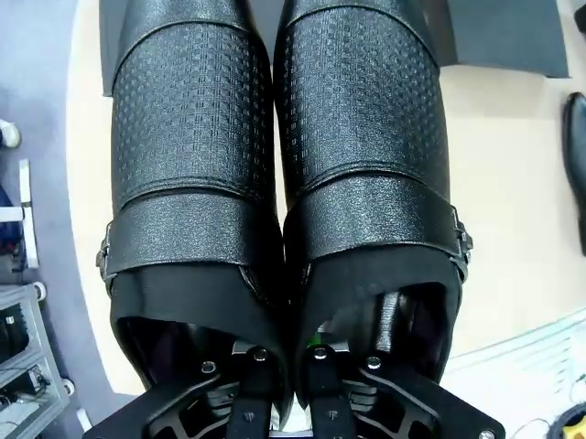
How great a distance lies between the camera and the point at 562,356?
54.0cm

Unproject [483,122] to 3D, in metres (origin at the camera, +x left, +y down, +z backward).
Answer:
(-0.253, -0.136, -0.374)

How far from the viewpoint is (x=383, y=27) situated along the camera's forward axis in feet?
0.380

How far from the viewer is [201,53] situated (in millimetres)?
117

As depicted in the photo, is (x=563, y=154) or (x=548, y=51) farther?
(x=563, y=154)

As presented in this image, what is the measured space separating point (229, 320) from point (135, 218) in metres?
0.047

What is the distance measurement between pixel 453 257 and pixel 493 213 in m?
0.339

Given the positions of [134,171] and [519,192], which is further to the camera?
[519,192]

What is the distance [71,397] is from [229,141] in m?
1.896

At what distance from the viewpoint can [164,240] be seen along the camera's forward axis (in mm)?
100

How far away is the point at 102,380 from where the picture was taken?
1319 mm

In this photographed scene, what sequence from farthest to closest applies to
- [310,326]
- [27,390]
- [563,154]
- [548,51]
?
[27,390] > [563,154] > [548,51] > [310,326]

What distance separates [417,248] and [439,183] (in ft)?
0.111

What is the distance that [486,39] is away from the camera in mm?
300

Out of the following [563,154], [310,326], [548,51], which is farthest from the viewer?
[563,154]

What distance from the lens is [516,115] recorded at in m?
0.376

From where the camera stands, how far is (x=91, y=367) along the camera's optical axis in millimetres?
1311

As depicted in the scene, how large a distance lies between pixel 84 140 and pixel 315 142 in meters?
0.363

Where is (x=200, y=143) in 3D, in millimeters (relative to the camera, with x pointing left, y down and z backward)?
(32, -29, -112)

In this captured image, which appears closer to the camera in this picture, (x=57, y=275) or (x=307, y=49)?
(x=307, y=49)

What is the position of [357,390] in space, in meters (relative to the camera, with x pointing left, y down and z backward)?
(-0.023, 0.058, -0.105)

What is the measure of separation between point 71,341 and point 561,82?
194.6cm

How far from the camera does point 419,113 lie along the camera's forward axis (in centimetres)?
12.0
